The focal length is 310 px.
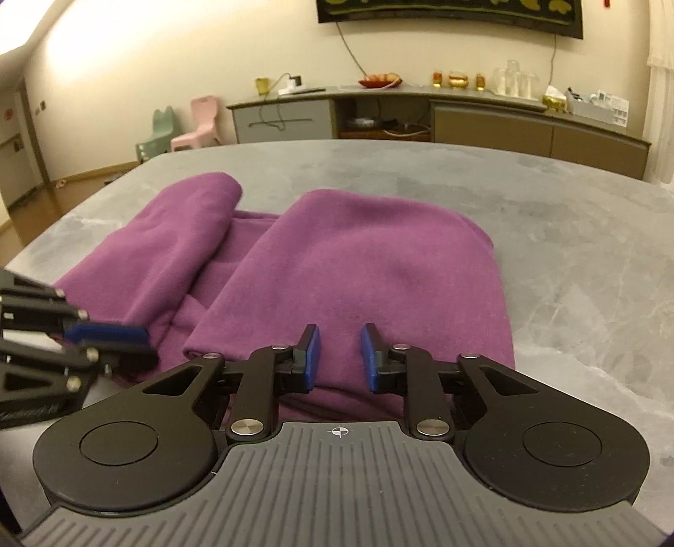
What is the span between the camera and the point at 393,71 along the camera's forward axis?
1.507 m

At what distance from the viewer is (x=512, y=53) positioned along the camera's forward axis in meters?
1.189

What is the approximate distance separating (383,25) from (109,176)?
3150 mm

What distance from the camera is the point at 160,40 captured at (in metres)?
1.654

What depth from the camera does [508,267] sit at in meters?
0.252

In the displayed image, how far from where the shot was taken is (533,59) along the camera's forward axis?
115.8 centimetres

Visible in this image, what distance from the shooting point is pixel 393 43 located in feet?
4.570

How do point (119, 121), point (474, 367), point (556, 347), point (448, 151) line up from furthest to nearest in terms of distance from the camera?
point (119, 121)
point (448, 151)
point (556, 347)
point (474, 367)

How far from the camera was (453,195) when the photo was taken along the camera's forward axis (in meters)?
0.365

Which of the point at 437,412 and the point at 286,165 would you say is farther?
the point at 286,165

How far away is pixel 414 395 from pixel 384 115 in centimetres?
179.1

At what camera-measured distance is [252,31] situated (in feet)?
5.025

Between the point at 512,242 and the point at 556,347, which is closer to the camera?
the point at 556,347

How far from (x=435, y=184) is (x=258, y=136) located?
1566 mm

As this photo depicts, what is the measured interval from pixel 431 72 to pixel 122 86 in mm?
2703

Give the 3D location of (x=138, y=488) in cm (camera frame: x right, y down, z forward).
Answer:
(-3.6, 3.8, 3.6)

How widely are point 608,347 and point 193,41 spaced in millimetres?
2637

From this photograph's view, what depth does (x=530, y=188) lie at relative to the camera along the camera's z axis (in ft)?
1.219

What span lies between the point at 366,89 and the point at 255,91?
2.836 ft

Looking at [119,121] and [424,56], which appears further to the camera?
[119,121]

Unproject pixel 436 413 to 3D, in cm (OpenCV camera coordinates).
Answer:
(2.1, 3.2, 6.3)

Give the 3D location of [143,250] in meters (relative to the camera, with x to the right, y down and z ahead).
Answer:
(-0.178, -0.019, 0.237)

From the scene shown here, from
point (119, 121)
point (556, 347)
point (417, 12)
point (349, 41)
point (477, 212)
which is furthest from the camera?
point (119, 121)
